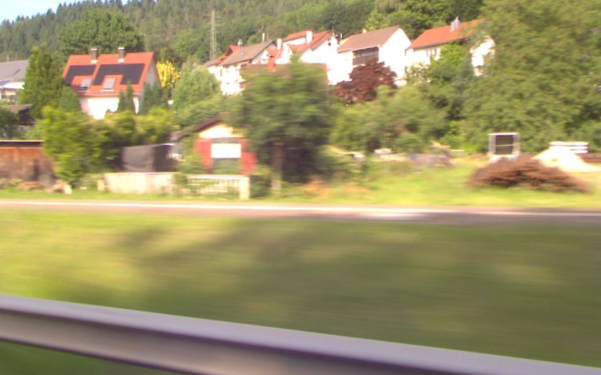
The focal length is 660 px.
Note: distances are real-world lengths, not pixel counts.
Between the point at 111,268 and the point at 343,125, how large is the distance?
32.3 meters

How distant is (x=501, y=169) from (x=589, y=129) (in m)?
40.5

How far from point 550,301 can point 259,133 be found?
18105mm

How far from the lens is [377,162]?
109ft

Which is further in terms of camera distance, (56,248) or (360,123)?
(360,123)

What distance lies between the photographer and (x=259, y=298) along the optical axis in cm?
569

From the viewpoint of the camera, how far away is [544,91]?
198 feet

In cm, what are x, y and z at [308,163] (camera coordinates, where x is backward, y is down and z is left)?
(-2575, -88, -28)

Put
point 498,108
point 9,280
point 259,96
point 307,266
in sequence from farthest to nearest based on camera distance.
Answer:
point 498,108 → point 259,96 → point 9,280 → point 307,266

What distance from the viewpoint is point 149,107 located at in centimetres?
5296

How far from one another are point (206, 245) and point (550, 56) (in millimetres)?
63233

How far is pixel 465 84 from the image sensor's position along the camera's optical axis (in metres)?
78.1

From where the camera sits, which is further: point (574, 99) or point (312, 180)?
point (574, 99)

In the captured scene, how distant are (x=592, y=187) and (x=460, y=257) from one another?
63.9ft

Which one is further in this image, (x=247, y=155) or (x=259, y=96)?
(x=247, y=155)

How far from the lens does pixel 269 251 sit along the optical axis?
20.8 feet

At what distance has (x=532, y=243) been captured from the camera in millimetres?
5835

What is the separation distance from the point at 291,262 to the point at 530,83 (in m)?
58.3

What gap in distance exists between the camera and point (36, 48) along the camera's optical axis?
7266 cm

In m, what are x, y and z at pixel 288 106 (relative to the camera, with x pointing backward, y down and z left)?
(-22.22, -2.59, 0.42)

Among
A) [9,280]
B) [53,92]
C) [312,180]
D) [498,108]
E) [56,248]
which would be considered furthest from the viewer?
[53,92]

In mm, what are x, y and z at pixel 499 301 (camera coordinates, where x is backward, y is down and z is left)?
(-5120, 830, -1498)

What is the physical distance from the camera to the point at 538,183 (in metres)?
23.7
